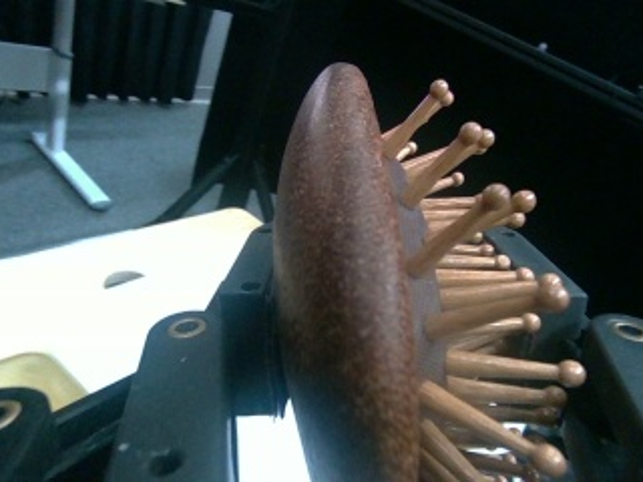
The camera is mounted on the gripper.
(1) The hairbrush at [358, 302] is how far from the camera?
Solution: Around 2.5 in.
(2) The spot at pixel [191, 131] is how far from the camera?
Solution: Around 90.3 in.
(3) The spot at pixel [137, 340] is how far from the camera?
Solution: Around 15.9 in.
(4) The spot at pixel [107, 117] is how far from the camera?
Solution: Around 81.7 in.
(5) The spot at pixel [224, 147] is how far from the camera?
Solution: Around 62.1 in.
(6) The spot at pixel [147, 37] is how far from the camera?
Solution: Around 83.8 in.
